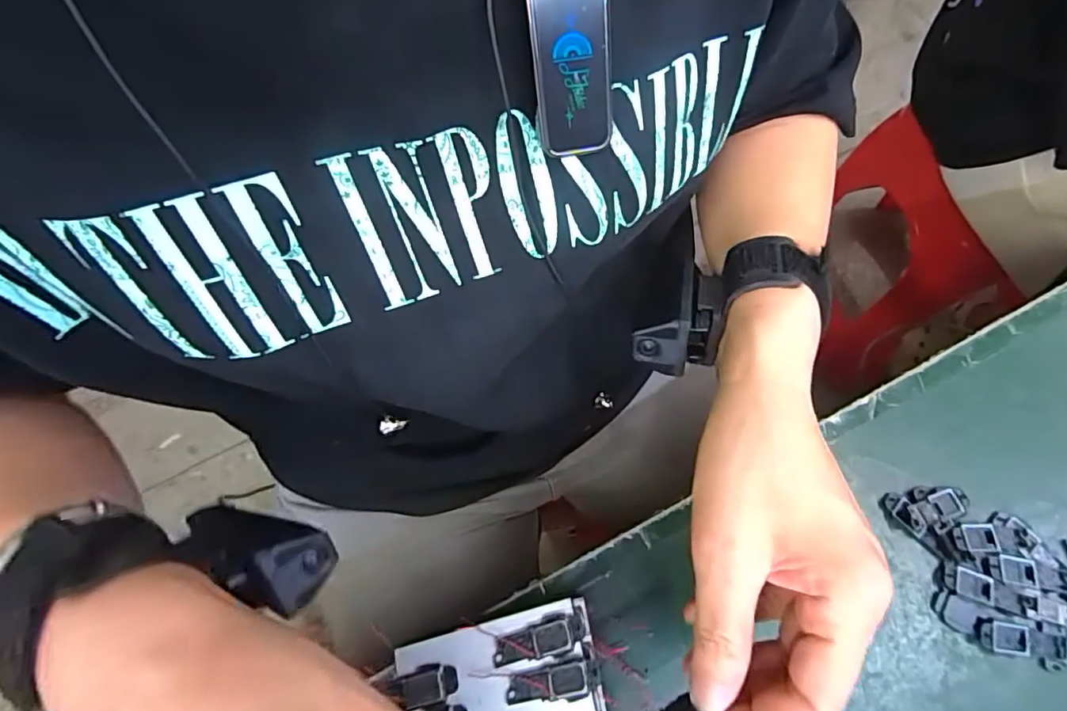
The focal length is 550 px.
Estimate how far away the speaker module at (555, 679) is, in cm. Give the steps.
Edge pixels: (506, 698), (593, 674)
Real span ≈ 4.0 cm
Apparent span = √((593 − 506)² + (698 − 674)²) = 90 px
Distance from the camera = focal length × real span ÷ apparent span = 550 × 4.0 ÷ 90 = 24.4 cm
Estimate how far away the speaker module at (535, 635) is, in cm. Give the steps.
Edge pixels: (493, 654), (587, 630)
Real span ≈ 4.3 cm
Apparent span = √((587 − 493)² + (654 − 630)²) = 97 px
Distance from the camera = focal length × real span ÷ apparent span = 550 × 4.3 ÷ 97 = 24.4 cm
